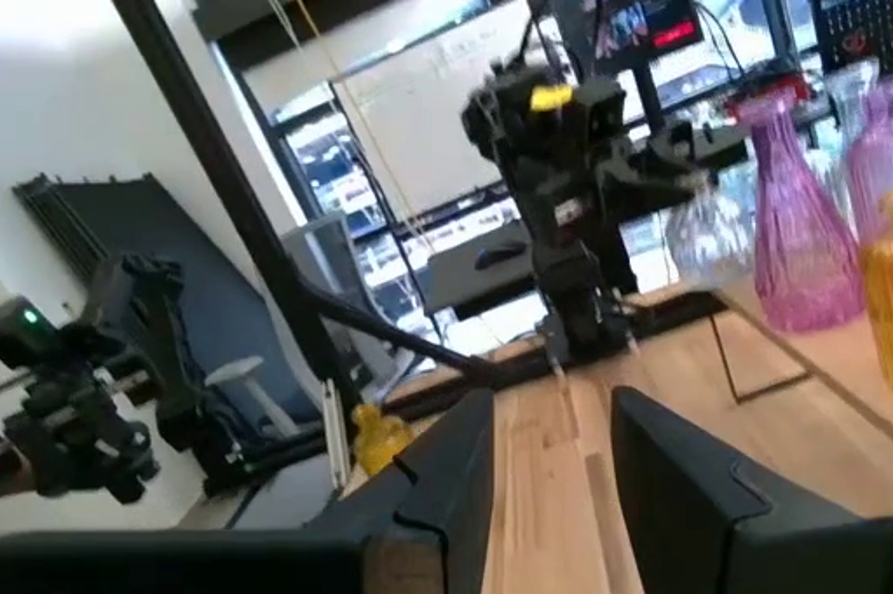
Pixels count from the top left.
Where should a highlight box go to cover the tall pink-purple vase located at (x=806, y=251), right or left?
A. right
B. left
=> A
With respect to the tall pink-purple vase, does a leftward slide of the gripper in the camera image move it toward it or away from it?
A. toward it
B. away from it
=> B
